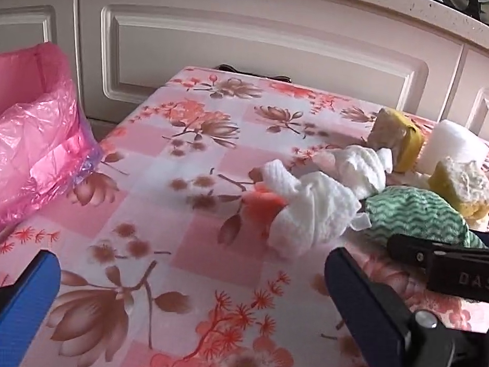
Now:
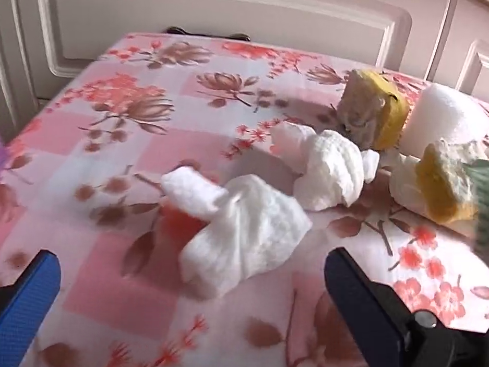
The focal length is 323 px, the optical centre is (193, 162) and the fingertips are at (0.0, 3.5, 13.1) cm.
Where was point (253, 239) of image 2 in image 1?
[323, 213]
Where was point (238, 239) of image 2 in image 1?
[314, 212]
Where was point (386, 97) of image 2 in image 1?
[407, 129]
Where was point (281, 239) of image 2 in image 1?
[341, 214]
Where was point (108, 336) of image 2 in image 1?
[211, 287]
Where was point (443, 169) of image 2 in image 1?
[449, 178]
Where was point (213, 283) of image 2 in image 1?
[295, 244]
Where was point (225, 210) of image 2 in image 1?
[303, 193]
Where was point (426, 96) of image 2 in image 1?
[437, 129]
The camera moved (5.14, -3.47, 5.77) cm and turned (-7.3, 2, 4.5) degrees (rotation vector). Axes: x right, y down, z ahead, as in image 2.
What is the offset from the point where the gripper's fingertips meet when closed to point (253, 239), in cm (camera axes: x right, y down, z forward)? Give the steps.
In image 1: (323, 213)
Lens distortion: small
With the camera's turn undone = (323, 213) rotated by (7.3, -2, -4.5) degrees = (311, 161)
Parallax in y = 161 - 239 = -78 px
Pixels from centre = 161 - 162 = -1 px
Depth = (focal length × move down - pixels from centre × move ahead) / parallax = (323 × (-3.47) - (-1) × 5.77) / (-78) = (-1120.81 - (-5.77)) / (-78) = -1115.04 / (-78) = 14.3 cm
Right of the camera ≈ 2.8 cm
Down from the camera ≈ 3.5 cm
Offset = (right, down, depth) - fingertips = (2.8, 3.5, 14.3) - (0.0, 3.5, 13.1) = (2.8, 0.0, 1.2) cm
Would the fingertips close on that exact spot? maybe
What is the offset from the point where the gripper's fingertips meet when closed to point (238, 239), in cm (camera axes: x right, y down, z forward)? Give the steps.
In image 1: (314, 212)
Lens distortion: small
With the camera's turn undone = (314, 212) rotated by (7.3, -2, -4.5) degrees = (302, 161)
Parallax in y = 161 - 239 = -78 px
Pixels from centre = 161 - 162 = -1 px
Depth = (focal length × move down - pixels from centre × move ahead) / parallax = (323 × (-3.47) - (-1) × 5.77) / (-78) = (-1120.81 - (-5.77)) / (-78) = -1115.04 / (-78) = 14.3 cm
Right of the camera ≈ 2.1 cm
Down from the camera ≈ 3.5 cm
Offset = (right, down, depth) - fingertips = (2.1, 3.5, 14.3) - (0.0, 3.5, 13.1) = (2.1, 0.0, 1.2) cm
Would the fingertips close on that exact spot? maybe
